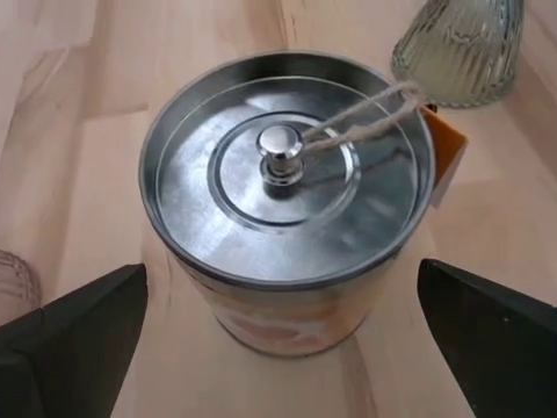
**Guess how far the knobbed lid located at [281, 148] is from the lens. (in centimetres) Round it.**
Close to 9cm.

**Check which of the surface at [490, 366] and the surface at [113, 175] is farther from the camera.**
The surface at [113, 175].

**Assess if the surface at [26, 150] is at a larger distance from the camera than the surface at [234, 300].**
yes

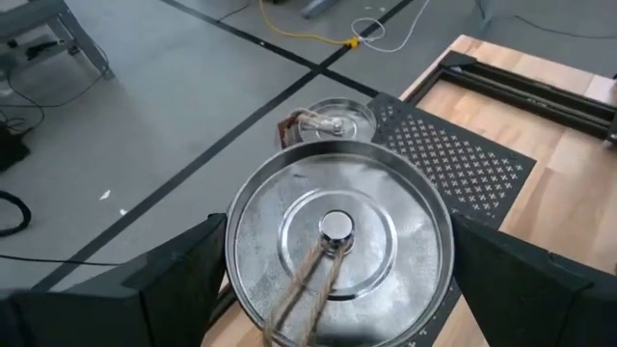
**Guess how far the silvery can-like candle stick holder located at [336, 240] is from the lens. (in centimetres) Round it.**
Close to 10cm.

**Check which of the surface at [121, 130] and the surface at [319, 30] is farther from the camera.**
The surface at [319, 30].

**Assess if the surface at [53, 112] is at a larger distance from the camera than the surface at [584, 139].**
yes

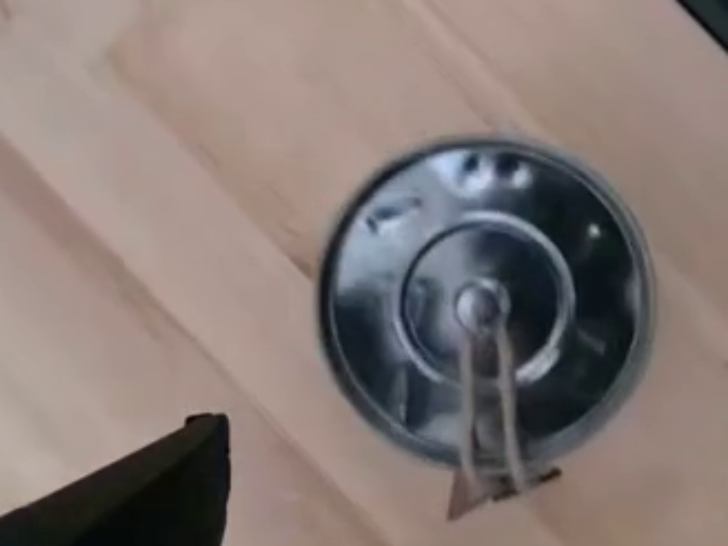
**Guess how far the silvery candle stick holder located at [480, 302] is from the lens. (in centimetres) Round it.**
Close to 16cm.

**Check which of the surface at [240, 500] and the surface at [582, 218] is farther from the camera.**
The surface at [240, 500].

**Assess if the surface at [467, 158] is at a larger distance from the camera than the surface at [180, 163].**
no

